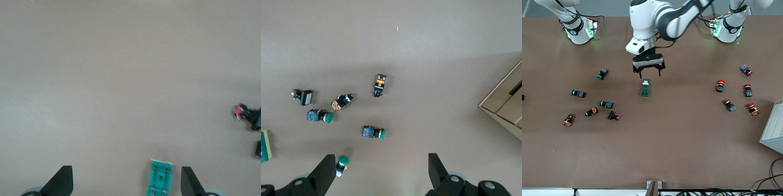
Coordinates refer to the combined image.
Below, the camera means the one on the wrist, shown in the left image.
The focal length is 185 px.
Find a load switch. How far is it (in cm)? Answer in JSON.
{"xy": [158, 191], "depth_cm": 35.8}
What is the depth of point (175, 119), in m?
0.431
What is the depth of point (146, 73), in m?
0.462
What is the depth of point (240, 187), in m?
0.389
